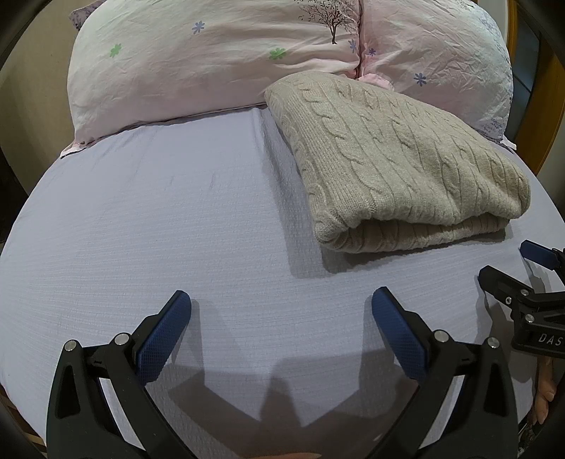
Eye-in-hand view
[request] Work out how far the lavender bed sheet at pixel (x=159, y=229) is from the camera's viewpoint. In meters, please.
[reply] Around 0.169 metres.
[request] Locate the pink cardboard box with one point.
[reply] Not in this picture.
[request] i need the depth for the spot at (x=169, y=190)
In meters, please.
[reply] Around 0.199 metres.
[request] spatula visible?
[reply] Nope.
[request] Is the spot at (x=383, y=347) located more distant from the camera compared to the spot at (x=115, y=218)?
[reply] Nope.
